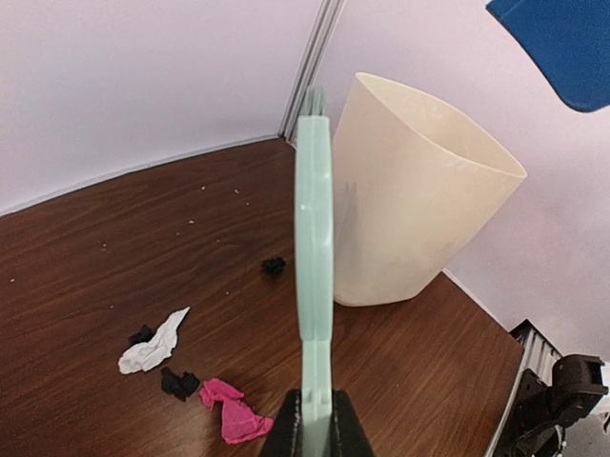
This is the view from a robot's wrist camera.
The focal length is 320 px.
sensor-to-bin at pixel (410, 219) distance	31.7 centimeters
distance to the white scrap at pixel (152, 345) minus distance to the brush at pixel (314, 238)	22.2 centimeters
the point at (319, 390) distance from lens	8.2 centimeters
which nearer the pink scrap at pixel (232, 411) vs the point at (357, 232)	the pink scrap at pixel (232, 411)
